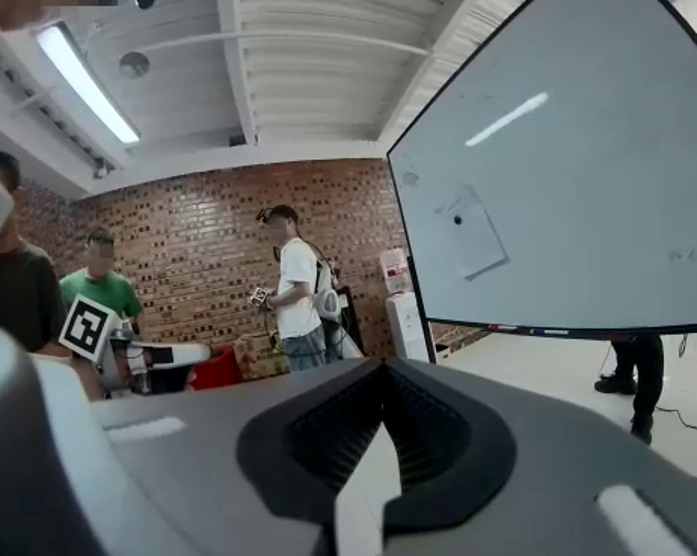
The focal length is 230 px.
The white T-shirt located at (x=296, y=262) from the spot at (x=581, y=347), distance? No need to be exact. Use a full sentence.
Answer:
The Euclidean distance from the white T-shirt located at (x=296, y=262) to the spot at (x=581, y=347) measures 2.4 metres.
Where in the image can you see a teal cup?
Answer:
No teal cup in view, so I can't say.
Which is the far one, the red brick wall located at (x=186, y=241) or the spot at (x=506, y=183)? Use a full sentence.
Answer:
Out of the red brick wall located at (x=186, y=241) and the spot at (x=506, y=183), the one further from the camera is the red brick wall located at (x=186, y=241).
